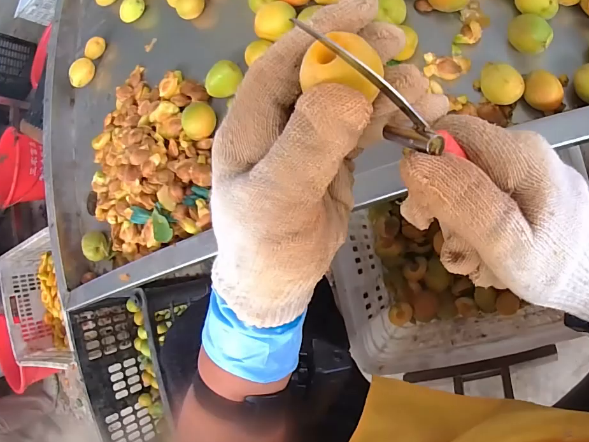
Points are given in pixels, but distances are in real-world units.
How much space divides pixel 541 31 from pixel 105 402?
3.877ft

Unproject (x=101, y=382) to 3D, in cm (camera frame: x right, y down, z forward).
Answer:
(-55.3, 41.7, 92.1)

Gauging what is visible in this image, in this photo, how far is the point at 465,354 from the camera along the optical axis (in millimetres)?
446

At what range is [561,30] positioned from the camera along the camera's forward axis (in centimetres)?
32.1

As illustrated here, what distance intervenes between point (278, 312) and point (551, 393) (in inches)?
29.61

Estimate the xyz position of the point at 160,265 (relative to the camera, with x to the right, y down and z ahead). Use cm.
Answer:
(-16.0, 4.9, 44.3)

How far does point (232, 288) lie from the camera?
0.656ft

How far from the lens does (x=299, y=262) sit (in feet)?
0.606

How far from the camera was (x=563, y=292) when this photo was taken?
0.505 feet

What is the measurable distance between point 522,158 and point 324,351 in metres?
0.189

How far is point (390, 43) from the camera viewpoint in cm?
17.1

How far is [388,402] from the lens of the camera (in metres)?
0.353

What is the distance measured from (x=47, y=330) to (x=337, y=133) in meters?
1.575

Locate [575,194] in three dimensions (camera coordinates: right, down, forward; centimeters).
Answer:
(12.7, -1.4, 14.6)

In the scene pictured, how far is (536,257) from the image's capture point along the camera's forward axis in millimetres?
147

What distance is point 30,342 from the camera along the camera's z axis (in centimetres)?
123.8

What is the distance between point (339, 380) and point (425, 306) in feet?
1.453
